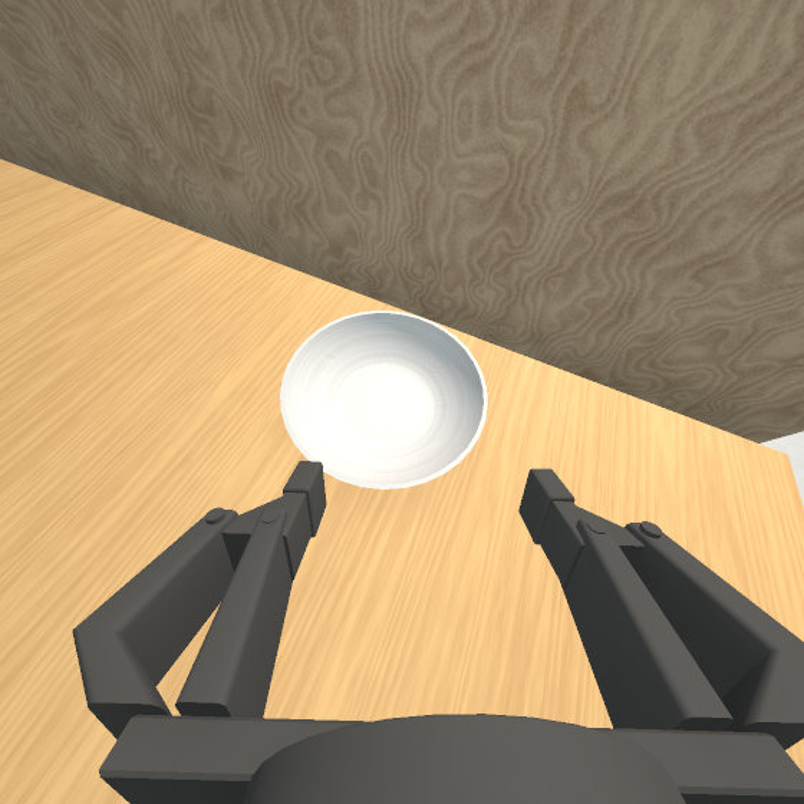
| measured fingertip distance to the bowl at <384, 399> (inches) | 5.1 |
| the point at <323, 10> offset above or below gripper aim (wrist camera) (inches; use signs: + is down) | -8.5 |
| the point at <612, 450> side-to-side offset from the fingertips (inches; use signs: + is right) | +6.5 |
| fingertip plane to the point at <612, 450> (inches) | 4.3 |
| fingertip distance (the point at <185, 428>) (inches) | 7.8 |
